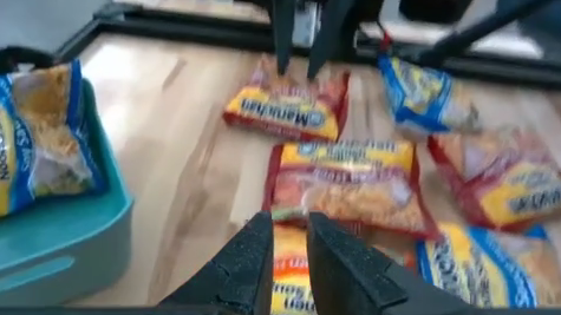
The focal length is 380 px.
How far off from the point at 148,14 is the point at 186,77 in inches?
7.10

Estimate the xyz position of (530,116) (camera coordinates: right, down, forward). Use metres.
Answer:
(0.332, -0.055, 0.528)

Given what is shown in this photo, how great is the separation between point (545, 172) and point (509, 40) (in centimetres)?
39.0

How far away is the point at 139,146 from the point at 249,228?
343 mm

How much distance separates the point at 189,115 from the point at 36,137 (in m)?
0.176

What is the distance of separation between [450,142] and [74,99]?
14.32 inches

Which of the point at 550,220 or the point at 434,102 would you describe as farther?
the point at 434,102

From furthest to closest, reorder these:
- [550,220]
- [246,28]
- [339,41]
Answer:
[246,28], [550,220], [339,41]

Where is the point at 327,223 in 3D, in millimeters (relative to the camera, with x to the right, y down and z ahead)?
(12, 17, 97)

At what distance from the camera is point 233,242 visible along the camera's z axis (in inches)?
3.29

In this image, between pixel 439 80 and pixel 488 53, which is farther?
pixel 488 53

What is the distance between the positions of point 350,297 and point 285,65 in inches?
6.65

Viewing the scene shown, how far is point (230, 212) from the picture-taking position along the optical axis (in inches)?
13.81

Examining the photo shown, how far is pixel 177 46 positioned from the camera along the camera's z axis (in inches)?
22.55

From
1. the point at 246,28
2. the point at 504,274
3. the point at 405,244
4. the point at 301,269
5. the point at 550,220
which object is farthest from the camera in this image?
the point at 246,28

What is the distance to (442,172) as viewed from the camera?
39.4 cm

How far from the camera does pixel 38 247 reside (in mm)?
296

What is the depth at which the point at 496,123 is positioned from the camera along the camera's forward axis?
508 millimetres

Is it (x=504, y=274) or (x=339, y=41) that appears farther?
(x=504, y=274)

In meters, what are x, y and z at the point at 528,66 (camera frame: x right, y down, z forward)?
(0.371, -0.136, 0.596)

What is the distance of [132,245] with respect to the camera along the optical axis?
313 mm

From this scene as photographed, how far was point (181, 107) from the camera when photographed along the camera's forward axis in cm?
46.3

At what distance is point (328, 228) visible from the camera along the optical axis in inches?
3.70
